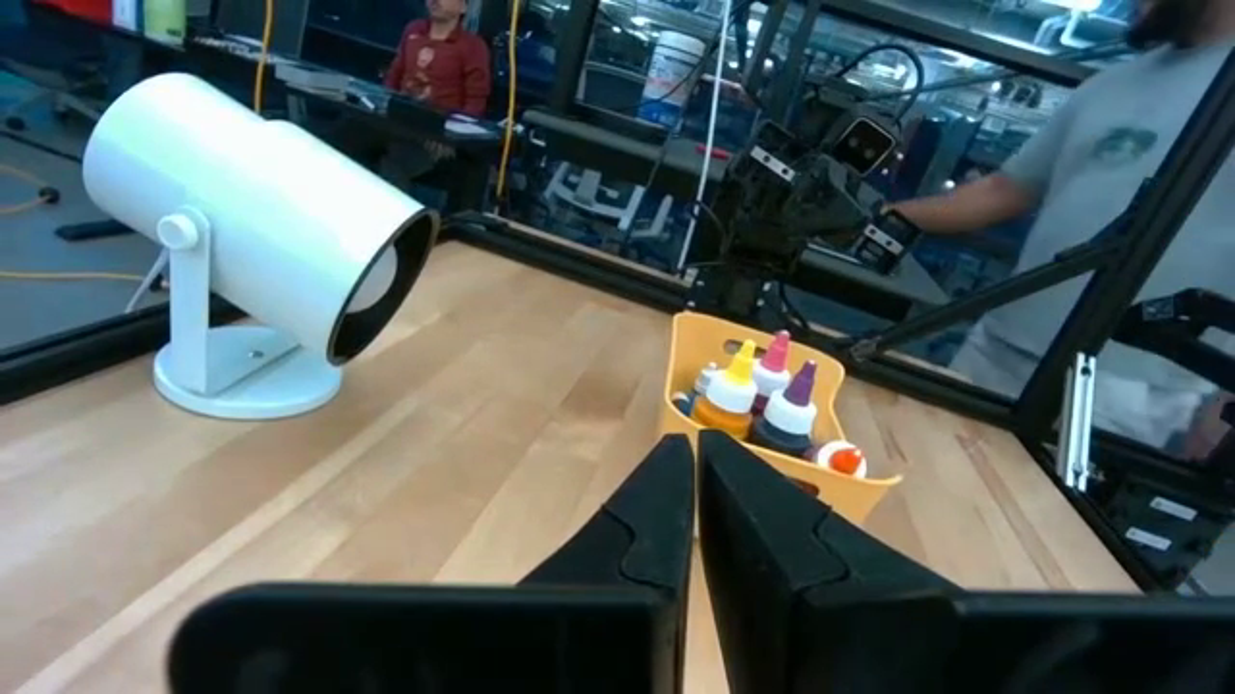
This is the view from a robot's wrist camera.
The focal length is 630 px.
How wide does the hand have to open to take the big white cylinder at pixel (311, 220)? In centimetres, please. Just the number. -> 9.1
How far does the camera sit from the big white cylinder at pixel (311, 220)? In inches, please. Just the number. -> 12.4
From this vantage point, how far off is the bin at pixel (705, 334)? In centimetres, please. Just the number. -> 52.7
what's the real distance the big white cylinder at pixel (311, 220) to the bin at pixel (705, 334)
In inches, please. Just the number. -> 12.4
